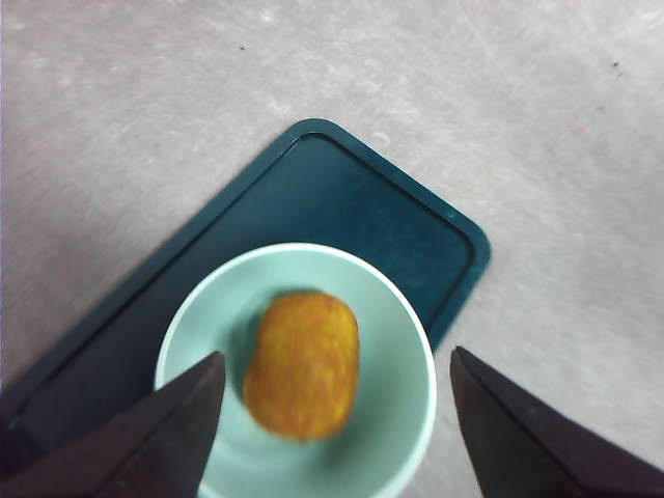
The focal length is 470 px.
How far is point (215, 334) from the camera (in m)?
0.244
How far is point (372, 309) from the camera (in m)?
0.248
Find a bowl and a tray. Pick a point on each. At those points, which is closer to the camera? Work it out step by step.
Bowl: pixel (371, 459), depth ~ 22.0 cm
Tray: pixel (319, 187), depth ~ 31.6 cm
Depths: 22.0 < 31.6
Closer: bowl
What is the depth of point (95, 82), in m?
0.324
